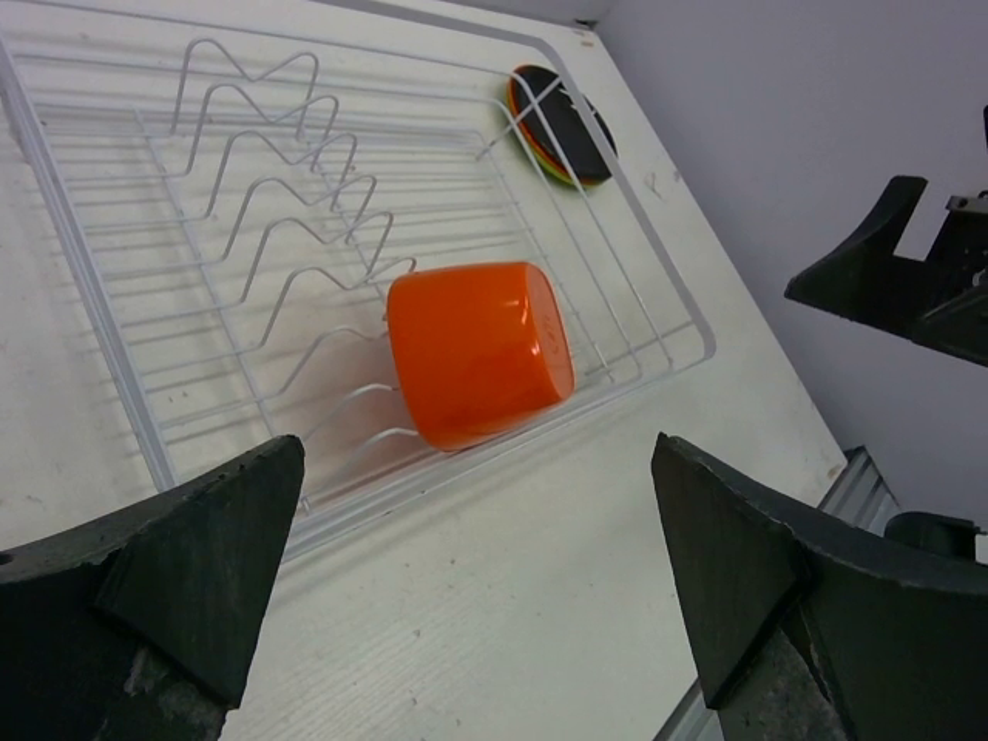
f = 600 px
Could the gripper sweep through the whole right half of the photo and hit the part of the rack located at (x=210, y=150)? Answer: No
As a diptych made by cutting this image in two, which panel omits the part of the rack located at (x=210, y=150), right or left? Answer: Right
